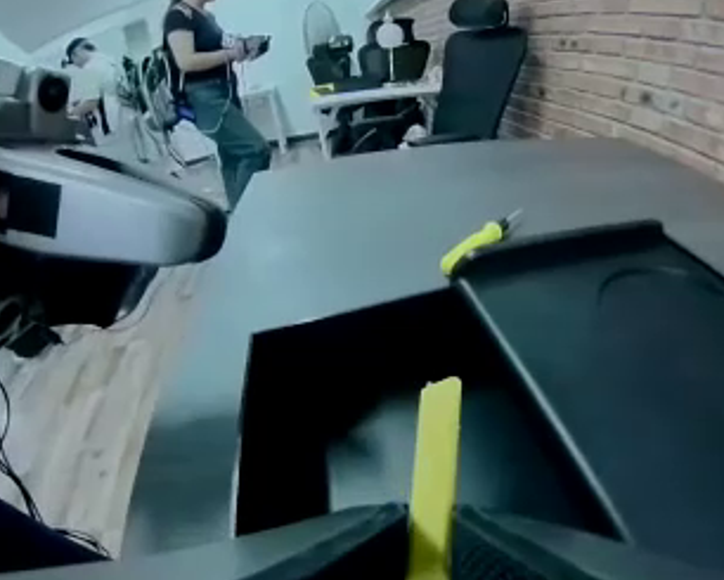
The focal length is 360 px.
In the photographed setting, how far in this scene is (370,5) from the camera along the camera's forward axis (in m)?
3.31

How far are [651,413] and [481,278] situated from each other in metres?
0.10

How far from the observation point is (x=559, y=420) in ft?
0.32

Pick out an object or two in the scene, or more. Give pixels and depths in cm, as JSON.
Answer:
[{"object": "yellow utility knife", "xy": [434, 446], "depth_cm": 11.6}]

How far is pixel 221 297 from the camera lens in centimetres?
32.1

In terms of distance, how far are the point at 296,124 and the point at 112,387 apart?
12.454ft

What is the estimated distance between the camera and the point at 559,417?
0.325 feet

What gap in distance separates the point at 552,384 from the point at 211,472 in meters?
0.18

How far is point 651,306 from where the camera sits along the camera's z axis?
0.13 metres

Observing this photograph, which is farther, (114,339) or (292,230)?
(114,339)

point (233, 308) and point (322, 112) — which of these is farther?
point (322, 112)

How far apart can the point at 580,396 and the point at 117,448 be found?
1474 millimetres

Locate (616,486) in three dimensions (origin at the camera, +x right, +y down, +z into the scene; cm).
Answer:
(7.1, 5.5, 7.6)

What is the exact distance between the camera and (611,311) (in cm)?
13.3

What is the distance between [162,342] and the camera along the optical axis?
5.172ft

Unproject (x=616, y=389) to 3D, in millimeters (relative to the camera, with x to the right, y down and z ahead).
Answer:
(88, 33, 101)

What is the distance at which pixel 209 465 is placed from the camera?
182 millimetres

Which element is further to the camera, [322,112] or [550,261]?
[322,112]
